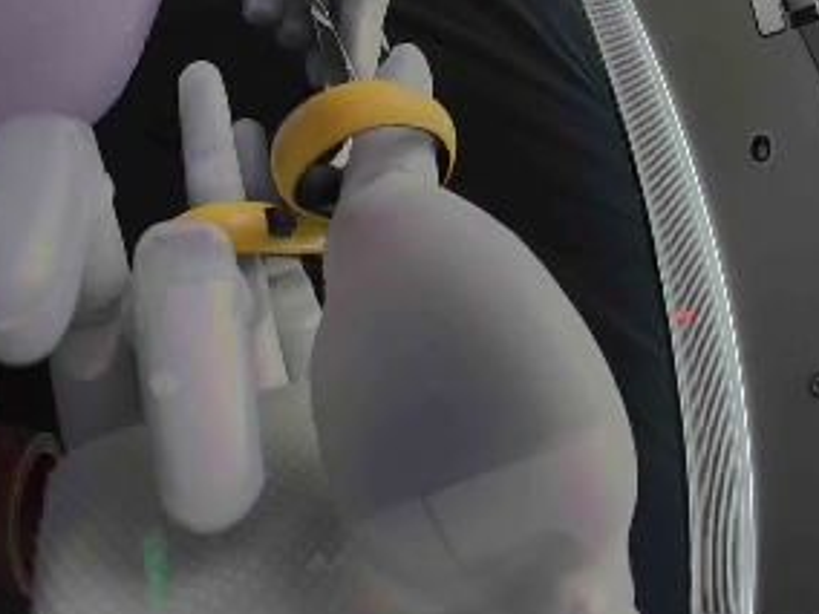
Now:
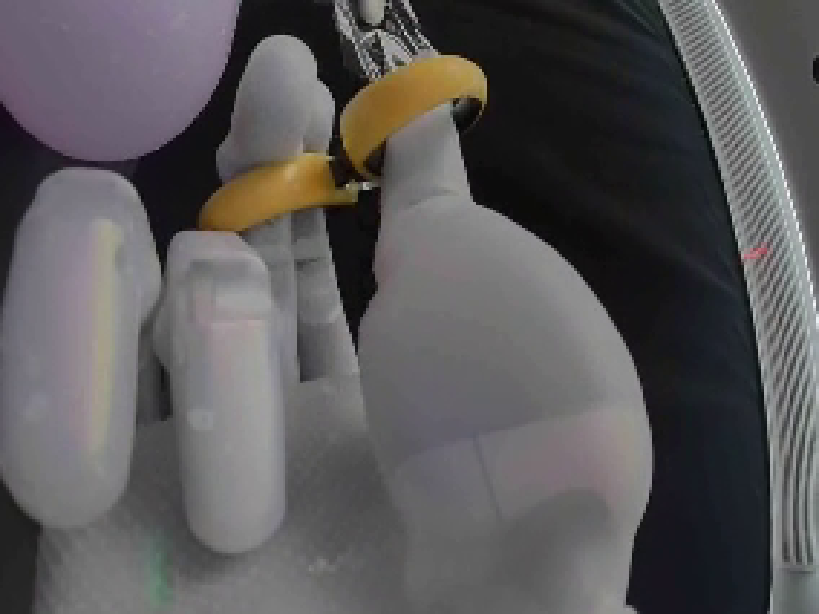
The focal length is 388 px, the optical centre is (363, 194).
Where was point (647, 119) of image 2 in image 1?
[584, 178]
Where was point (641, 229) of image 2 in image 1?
[571, 285]
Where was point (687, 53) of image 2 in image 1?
[629, 119]
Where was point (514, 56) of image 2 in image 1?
[459, 99]
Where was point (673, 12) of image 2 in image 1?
[619, 78]
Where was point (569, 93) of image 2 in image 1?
[510, 144]
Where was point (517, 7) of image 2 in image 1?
[467, 51]
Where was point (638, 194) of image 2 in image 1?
[570, 251]
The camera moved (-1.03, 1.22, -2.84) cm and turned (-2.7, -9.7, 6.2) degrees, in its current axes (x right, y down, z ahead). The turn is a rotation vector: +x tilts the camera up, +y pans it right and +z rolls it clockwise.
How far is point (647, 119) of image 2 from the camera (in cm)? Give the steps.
Same point in image 1: (584, 178)
Lens distortion: too large to triangulate
Depth by eye ≈ 105.4 cm
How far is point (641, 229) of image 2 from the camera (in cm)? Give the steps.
Same point in image 1: (571, 285)
Lens distortion: too large to triangulate
Depth by eye ≈ 91.2 cm
